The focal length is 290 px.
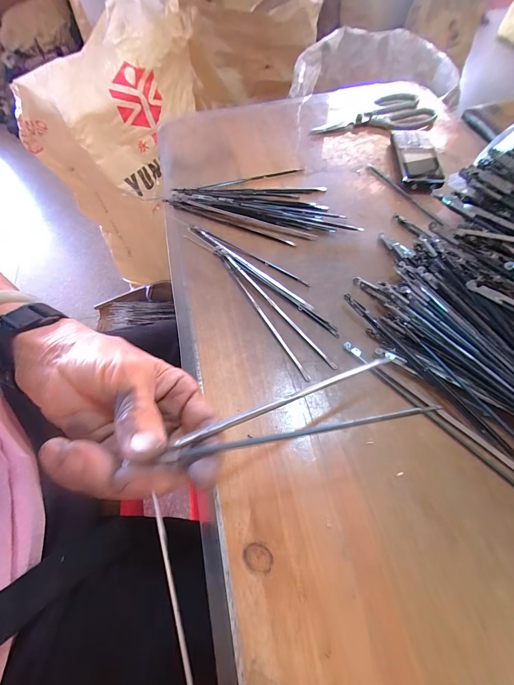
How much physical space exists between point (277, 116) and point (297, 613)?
2.075 ft

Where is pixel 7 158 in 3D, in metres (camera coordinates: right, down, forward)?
(-1.461, -1.075, 1.673)

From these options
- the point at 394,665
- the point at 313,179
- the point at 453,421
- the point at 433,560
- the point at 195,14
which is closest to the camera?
the point at 394,665

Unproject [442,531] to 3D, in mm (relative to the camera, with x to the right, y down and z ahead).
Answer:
(132, 135, 203)

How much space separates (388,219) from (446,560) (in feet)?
1.132

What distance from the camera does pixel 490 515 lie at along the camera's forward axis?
20.7 cm

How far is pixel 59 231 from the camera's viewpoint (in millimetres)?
1211

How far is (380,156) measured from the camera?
0.423 meters

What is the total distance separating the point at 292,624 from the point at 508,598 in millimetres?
140

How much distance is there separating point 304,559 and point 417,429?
0.133m

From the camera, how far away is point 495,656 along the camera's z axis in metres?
0.173

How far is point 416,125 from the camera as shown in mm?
454

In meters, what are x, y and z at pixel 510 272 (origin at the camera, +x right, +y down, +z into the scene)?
(0.197, -0.054, 0.221)

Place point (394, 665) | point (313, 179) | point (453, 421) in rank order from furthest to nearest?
point (313, 179) → point (453, 421) → point (394, 665)

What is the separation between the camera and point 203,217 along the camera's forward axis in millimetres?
370

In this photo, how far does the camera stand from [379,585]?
190 millimetres

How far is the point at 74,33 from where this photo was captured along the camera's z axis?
1.500m

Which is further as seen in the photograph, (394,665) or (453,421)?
(453,421)

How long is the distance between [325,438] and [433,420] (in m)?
0.093

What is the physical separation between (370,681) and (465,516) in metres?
0.118

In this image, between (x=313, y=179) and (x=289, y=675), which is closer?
(x=289, y=675)

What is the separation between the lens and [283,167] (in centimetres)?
41.4

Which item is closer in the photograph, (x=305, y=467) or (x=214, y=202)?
(x=305, y=467)
